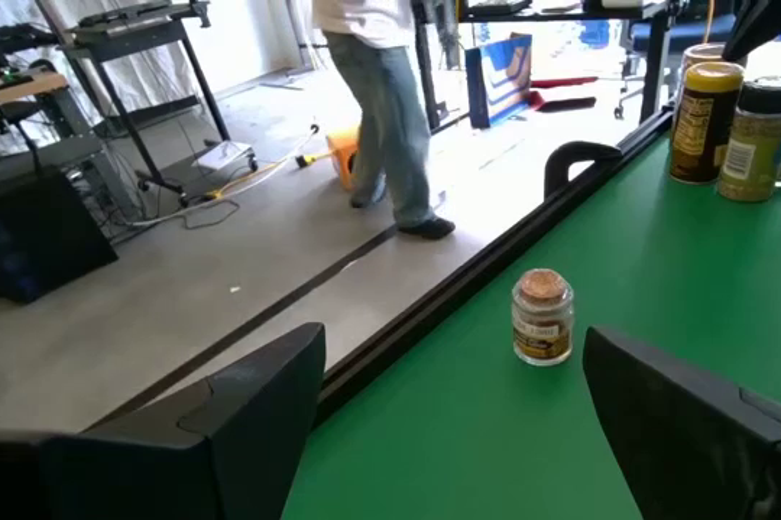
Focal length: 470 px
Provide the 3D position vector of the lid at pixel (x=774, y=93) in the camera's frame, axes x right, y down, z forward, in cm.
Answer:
30.2, -14.4, 38.8
